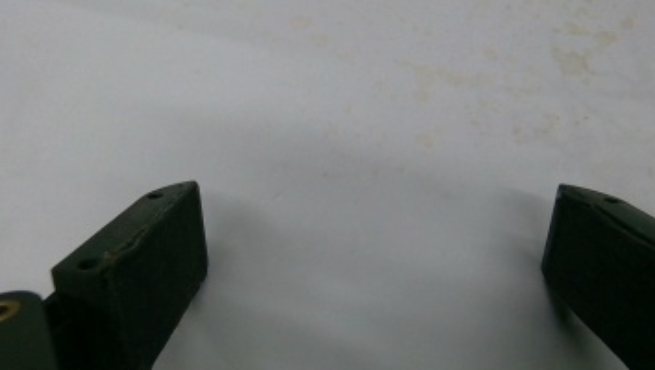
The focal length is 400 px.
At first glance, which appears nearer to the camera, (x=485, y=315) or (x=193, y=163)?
(x=485, y=315)

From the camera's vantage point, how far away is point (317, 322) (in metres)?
0.097

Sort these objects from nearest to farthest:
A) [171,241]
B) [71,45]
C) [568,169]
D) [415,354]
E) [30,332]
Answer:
1. [30,332]
2. [171,241]
3. [415,354]
4. [568,169]
5. [71,45]

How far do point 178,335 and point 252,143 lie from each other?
5.6 cm

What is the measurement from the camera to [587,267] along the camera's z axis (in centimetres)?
7.8

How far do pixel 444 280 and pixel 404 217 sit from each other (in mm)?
20

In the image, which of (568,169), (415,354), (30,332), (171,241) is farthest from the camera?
(568,169)

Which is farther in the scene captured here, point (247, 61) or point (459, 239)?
point (247, 61)

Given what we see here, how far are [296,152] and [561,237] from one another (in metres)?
0.071

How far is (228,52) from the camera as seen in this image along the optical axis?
0.449ft

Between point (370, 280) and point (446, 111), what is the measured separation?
0.193 feet

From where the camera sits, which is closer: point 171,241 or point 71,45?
point 171,241

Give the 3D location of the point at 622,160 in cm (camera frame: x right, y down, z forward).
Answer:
(8.8, -0.7, 11.6)

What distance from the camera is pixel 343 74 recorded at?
0.433ft

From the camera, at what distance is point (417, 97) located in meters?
0.128

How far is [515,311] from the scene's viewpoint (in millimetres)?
97

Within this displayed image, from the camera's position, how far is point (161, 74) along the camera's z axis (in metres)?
0.133

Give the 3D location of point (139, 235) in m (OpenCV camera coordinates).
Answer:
(-0.029, 0.008, 0.063)

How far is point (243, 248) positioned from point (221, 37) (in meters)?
0.077

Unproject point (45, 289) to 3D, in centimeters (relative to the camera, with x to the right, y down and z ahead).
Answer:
(-7.0, 2.6, 10.1)

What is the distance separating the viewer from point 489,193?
0.112 m

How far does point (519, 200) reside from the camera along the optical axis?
0.111m

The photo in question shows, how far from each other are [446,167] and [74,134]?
111 mm
